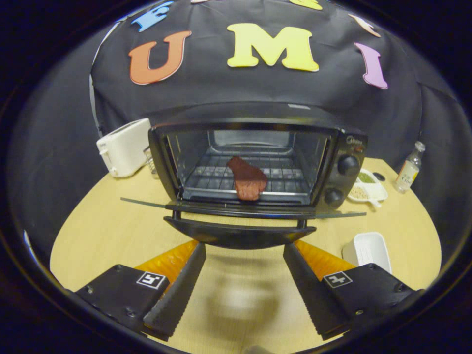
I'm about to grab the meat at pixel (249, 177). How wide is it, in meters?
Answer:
0.056
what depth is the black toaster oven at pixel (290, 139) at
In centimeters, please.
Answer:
43.3
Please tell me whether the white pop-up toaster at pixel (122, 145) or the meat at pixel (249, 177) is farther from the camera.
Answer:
white pop-up toaster
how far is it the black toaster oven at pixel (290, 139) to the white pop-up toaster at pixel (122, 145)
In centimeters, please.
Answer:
50.2
